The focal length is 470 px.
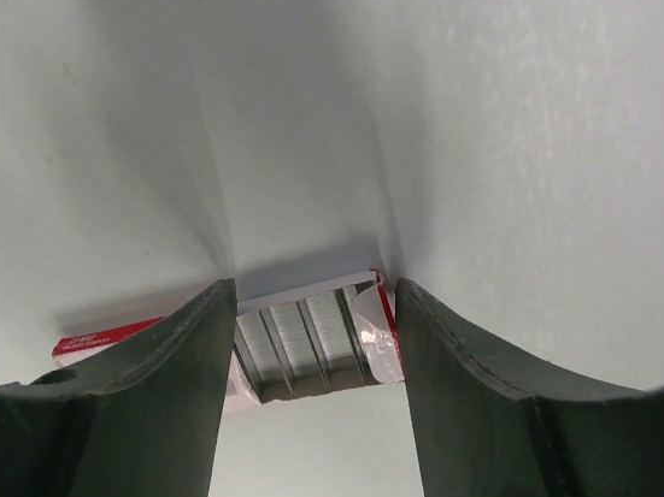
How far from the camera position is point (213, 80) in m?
0.124

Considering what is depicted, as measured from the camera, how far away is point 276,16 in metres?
0.116

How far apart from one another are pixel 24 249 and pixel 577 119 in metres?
0.173

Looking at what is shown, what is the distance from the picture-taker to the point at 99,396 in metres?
0.060

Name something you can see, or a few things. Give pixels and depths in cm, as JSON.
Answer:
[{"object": "table", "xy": [301, 164], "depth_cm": 13.2}]

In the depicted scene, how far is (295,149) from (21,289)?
11.4 centimetres

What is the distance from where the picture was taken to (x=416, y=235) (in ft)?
0.454

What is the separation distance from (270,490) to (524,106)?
6.91 inches

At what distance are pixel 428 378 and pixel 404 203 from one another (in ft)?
0.162

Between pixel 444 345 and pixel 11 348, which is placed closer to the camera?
pixel 444 345

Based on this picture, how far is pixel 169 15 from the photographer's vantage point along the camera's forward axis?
4.67 inches

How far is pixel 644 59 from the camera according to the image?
0.366 feet

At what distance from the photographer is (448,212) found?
0.134 meters

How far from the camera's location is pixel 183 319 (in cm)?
10.7

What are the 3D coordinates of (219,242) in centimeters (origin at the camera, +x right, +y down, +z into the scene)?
(-3.5, -0.2, 14.6)

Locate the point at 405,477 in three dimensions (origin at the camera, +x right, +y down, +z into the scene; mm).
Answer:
(29, 90, 186)

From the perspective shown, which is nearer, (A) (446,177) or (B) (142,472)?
(B) (142,472)

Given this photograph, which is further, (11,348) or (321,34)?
(11,348)
